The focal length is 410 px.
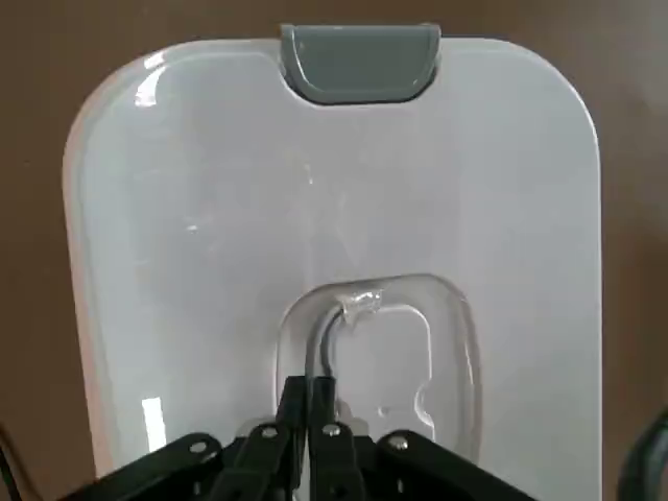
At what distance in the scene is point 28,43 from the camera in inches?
10.97

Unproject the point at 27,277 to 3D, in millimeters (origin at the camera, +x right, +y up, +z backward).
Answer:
(-230, -19, -299)

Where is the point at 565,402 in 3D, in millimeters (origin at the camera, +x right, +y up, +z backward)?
(118, -77, -205)

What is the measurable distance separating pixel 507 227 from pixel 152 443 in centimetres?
18.5

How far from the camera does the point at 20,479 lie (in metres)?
0.317

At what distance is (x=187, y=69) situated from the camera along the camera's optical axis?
157mm

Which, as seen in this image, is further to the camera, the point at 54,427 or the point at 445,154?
the point at 54,427

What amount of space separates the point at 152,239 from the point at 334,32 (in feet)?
0.363

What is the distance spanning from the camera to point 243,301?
0.175 m

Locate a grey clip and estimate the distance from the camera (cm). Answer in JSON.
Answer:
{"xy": [360, 64], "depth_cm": 16.4}

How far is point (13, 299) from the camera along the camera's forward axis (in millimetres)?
300

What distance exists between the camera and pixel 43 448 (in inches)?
12.50

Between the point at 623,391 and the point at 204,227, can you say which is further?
the point at 623,391

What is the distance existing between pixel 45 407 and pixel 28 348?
50 millimetres

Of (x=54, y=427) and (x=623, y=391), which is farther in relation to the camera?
(x=623, y=391)

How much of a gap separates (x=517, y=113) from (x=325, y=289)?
12.0 centimetres

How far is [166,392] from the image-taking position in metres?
0.171

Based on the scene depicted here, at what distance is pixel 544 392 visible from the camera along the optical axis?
20.2 centimetres
